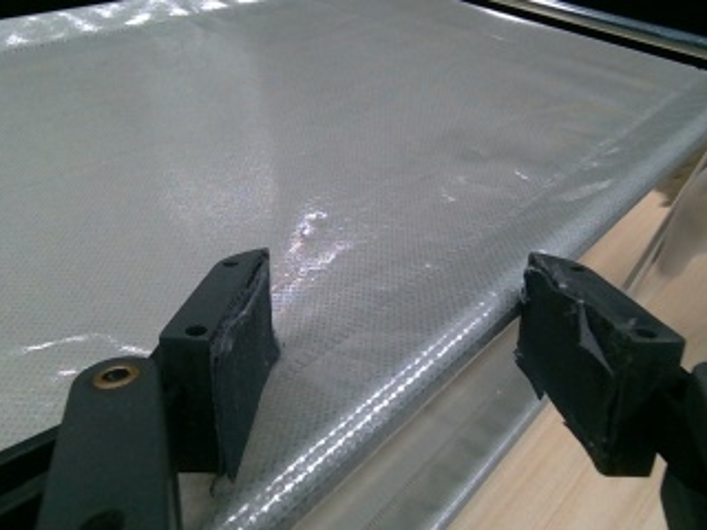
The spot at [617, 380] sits 7.2 cm from the camera.
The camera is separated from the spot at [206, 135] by 24.6 cm.
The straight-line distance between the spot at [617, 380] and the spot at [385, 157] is 17.2 cm.
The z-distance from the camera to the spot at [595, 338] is 7.9 cm.
